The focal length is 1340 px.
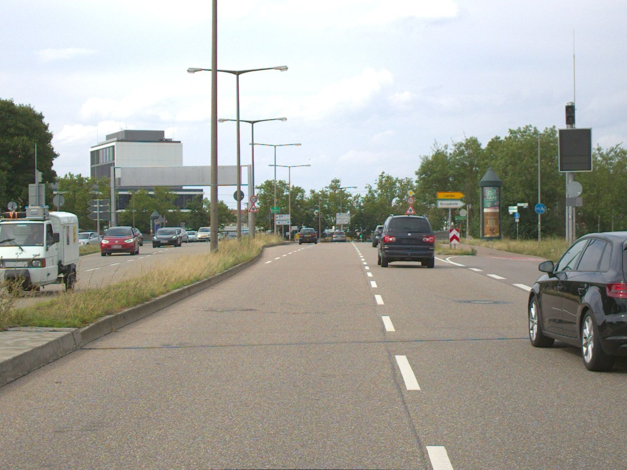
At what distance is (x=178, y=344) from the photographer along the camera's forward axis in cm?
1581

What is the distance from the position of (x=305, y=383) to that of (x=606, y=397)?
2.71m

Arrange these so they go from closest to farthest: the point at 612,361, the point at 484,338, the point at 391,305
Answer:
the point at 612,361 → the point at 484,338 → the point at 391,305

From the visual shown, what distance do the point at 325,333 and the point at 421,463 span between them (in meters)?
9.31

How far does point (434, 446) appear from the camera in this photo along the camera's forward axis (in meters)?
9.03

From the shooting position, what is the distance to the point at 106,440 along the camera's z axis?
30.1ft

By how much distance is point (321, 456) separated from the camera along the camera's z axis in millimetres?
8726

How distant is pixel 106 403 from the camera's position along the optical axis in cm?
1090

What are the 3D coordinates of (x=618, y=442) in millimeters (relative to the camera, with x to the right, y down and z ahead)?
(2117, 1433, 9357)

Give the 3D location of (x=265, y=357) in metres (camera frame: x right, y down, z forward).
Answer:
(-0.52, 1.32, 14.66)

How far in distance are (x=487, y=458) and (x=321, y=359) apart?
608cm

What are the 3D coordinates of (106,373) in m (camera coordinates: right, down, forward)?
(-1.99, 1.32, 12.90)

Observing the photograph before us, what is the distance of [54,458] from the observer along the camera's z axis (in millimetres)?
8431

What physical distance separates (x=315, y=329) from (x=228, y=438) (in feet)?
30.4

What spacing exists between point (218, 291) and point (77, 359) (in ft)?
44.3

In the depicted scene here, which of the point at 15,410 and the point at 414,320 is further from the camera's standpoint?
the point at 414,320

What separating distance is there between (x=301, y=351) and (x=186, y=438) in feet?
19.7

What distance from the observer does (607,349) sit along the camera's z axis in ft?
43.1

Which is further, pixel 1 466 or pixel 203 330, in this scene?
pixel 203 330

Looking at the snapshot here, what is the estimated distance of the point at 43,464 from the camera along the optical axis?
8281 mm

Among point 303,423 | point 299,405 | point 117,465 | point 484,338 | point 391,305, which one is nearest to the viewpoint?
point 117,465

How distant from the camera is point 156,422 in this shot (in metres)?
10.1

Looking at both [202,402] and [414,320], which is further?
[414,320]
